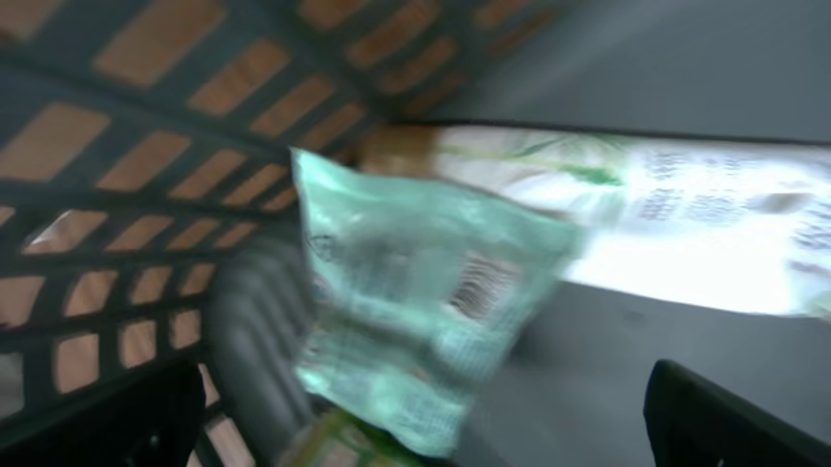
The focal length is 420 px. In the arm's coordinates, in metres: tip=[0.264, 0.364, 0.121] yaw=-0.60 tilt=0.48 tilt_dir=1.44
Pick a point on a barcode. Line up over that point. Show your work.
Barcode: pixel (488, 276)
Where the gripper would land: (449, 326)
Offset right in the picture ≈ 0.014 m
Offset up in the picture ≈ 0.019 m
Picture right, in the arm's axes = (cos(yaw), sin(yaw)) = (cos(-0.60), sin(-0.60)) = (0.825, -0.565)
Picture up, in the arm's axes = (-sin(yaw), cos(yaw)) = (0.565, 0.825)
Move = offset right * picture right + offset up * picture up = 0.014 * (0.825, -0.565) + 0.019 * (0.565, 0.825) = (0.022, 0.008) m
Target = tip + move = (0.264, 0.364) + (0.022, 0.008) = (0.286, 0.372) m
Distance to move = sqrt(0.022^2 + 0.008^2) = 0.023 m
Lined up before the move (within 0.02 m)? 0.023 >= 0.02, so no
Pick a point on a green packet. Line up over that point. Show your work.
Green packet: pixel (436, 260)
Where the gripper would land: (449, 326)
Offset right in the picture ≈ -0.004 m
Offset up in the picture ≈ 0.024 m
Picture right, in the arm's axes = (cos(yaw), sin(yaw)) = (cos(-0.60), sin(-0.60)) = (0.825, -0.565)
Picture up, in the arm's axes = (-sin(yaw), cos(yaw)) = (0.565, 0.825)
Move = offset right * picture right + offset up * picture up = -0.004 * (0.825, -0.565) + 0.024 * (0.565, 0.825) = (0.010, 0.022) m
Target = tip + move = (0.264, 0.364) + (0.010, 0.022) = (0.274, 0.386) m
Distance to move = sqrt(0.010^2 + 0.022^2) = 0.024 m
Lined up before the move (within 0.02 m)? 0.024 >= 0.02, so no
